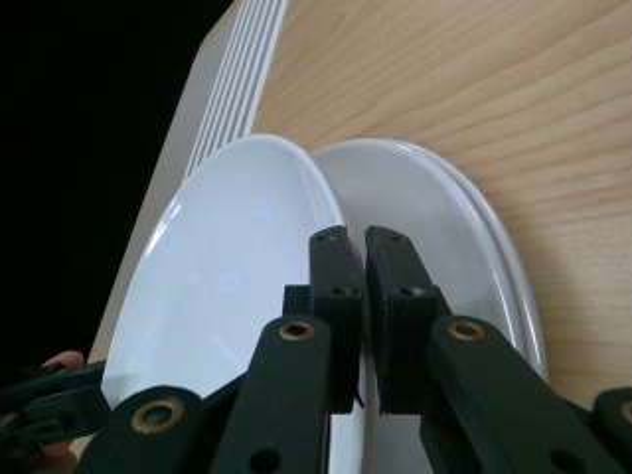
- How far would I have to move to get from the spot at pixel (249, 26) to the top round white ceramic plate at pixel (230, 287) in a straight line?
- 37.2 cm
- How far from the camera would you say the top round white ceramic plate at pixel (230, 287) is?
- 20.9 cm
- How far off is the spot at pixel (603, 267) from whoever took this picture?
- 10.6 cm
- Straight-line distance, the spot at pixel (603, 267) to the spot at pixel (567, 149)?
- 3.8 cm
- how far apart the spot at pixel (76, 405) and the spot at pixel (591, 228)
- 23.3 cm
- Find the distance between the spot at pixel (324, 135) and the camera.
- 24.7 cm
- What's the 3D distance the spot at pixel (324, 135) to the spot at pixel (232, 332)?
- 12.1 cm
